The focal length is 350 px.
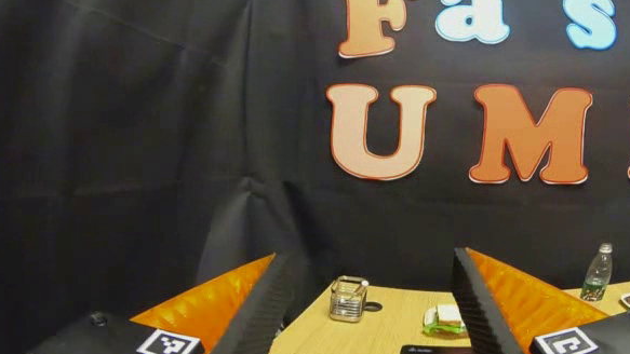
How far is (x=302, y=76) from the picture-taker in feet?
3.507

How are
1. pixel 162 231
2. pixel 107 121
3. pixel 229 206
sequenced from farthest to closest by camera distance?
pixel 229 206
pixel 162 231
pixel 107 121

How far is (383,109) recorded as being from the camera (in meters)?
0.962

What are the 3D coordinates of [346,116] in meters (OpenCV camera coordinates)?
(0.091, -0.202, 0.996)

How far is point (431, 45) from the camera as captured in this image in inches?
35.37

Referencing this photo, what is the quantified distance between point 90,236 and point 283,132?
2.278 ft

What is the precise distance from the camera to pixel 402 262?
1.012 m

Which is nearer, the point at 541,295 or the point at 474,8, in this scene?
the point at 541,295

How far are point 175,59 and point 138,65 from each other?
132 millimetres

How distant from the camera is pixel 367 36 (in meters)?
0.965

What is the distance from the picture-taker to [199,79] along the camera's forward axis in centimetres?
90.0

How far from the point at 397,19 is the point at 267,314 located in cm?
103.3

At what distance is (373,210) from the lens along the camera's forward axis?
101.4 cm

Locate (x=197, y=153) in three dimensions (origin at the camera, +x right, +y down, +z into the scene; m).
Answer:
(-0.326, -0.060, 0.920)

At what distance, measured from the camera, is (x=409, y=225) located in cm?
98.9

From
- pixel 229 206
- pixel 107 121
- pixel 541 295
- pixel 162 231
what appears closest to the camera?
pixel 541 295

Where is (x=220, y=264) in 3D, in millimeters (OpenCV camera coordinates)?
(-281, 305, 980)

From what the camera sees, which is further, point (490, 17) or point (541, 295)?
point (490, 17)

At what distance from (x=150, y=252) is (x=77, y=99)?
16.73 inches

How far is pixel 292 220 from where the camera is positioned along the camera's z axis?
1.116m

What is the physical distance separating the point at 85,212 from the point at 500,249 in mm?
1066

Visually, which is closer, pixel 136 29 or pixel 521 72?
pixel 136 29

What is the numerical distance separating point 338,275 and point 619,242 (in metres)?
0.916
